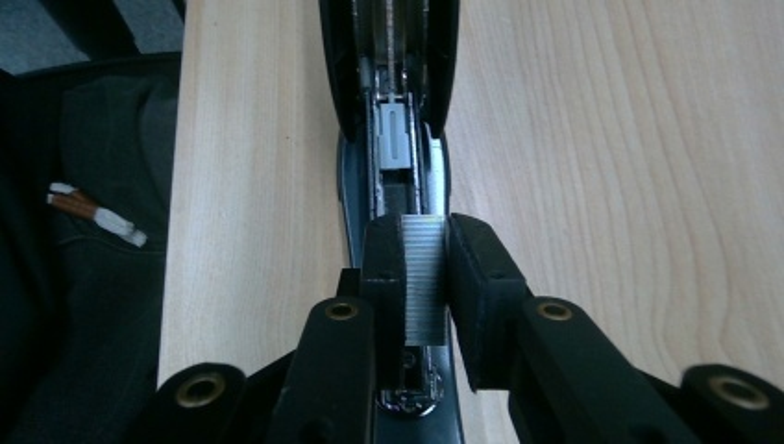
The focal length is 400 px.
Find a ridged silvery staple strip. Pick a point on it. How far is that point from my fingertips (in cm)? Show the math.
Where the fingertips would meet: at (423, 245), depth ≈ 11.2 cm
Ridged silvery staple strip: at (422, 226), depth ≈ 10.7 cm
Ahead = object depth - fingertip depth = 10.7 - 11.2 = -0.5 cm
Right of the fingertips ≈ -0.1 cm
Down from the fingertips ≈ -0.5 cm
Straight-line distance = √(ahead² + right² + down²) = √((-0.5)² + (-0.1)² + (-0.5)²) = 0.7 cm
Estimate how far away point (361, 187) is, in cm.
17.8
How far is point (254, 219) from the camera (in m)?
0.20
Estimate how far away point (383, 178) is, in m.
0.16
